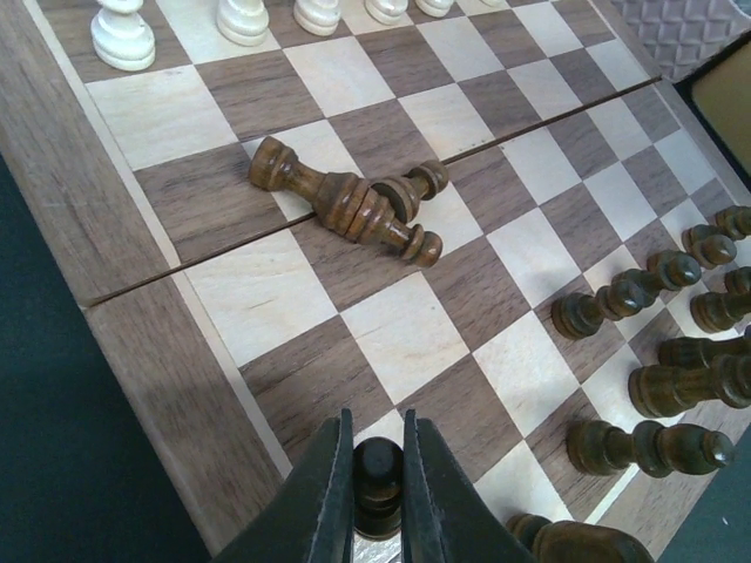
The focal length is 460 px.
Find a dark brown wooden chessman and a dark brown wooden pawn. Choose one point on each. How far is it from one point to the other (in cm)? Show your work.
Dark brown wooden chessman: at (350, 210), depth ~ 12.3 cm
Dark brown wooden pawn: at (684, 448), depth ~ 11.1 cm
Difference in the image plane ~ 10.2 cm
Depth difference = 12.3 - 11.1 = 1.2 cm
Straight-line distance = sqrt(difference in the image plane**2 + depth difference**2) = sqrt(10.2**2 + 1.2**2) = 10.3 cm
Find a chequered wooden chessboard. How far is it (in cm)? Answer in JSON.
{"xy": [371, 100], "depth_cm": 16.0}
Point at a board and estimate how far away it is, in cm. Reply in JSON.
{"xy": [300, 325], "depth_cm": 12.2}
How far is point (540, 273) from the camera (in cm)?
16.1
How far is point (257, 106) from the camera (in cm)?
14.1
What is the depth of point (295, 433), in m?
0.11
